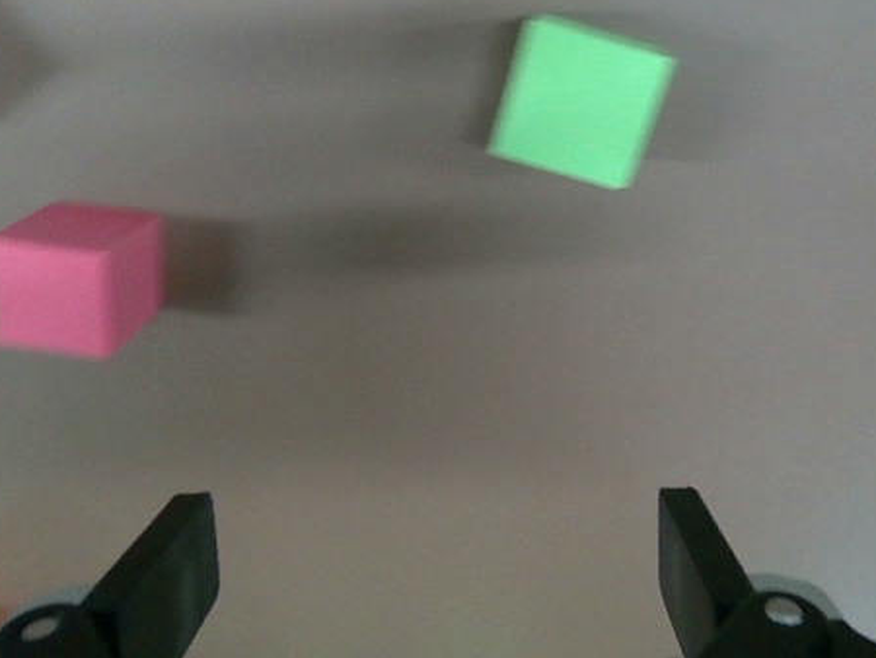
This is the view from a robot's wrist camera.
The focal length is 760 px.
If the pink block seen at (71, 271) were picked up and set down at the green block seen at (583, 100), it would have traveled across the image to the right.
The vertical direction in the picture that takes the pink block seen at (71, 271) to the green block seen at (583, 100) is up.
